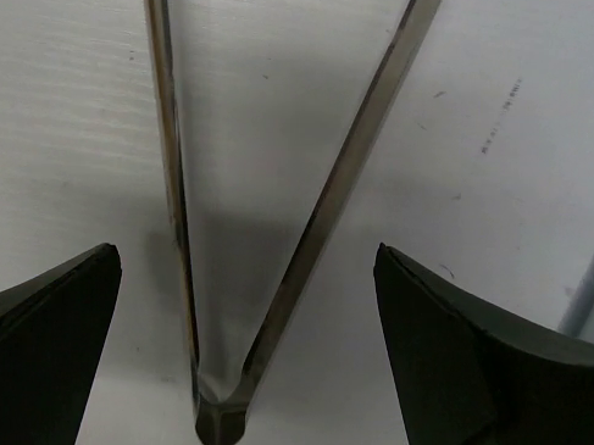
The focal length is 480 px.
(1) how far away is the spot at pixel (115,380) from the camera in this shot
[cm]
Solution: 19.3
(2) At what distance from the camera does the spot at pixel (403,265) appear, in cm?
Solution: 12.8
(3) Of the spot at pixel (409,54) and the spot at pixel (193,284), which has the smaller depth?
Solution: spot at pixel (409,54)
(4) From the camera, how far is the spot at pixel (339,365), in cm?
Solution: 19.9
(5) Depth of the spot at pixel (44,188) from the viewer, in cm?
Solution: 15.9
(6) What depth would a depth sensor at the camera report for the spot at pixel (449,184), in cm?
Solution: 17.2
